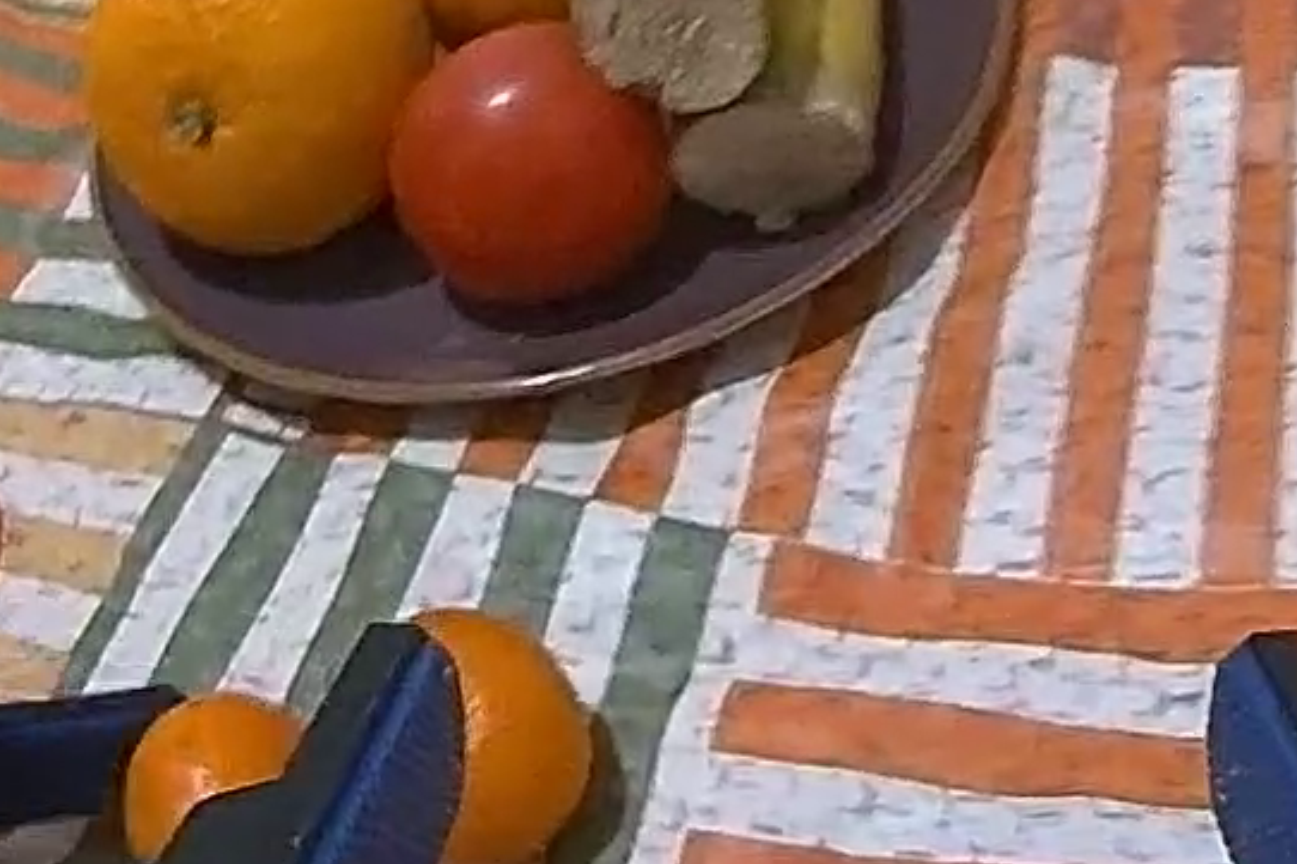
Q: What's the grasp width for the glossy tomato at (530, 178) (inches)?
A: 1.9 in or so.
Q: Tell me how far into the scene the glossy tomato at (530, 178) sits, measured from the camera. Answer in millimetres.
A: About 237 mm from the camera.
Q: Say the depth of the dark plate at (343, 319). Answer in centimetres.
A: 26.2 cm.
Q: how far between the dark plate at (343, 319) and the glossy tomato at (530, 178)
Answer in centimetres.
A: ~5.3 cm
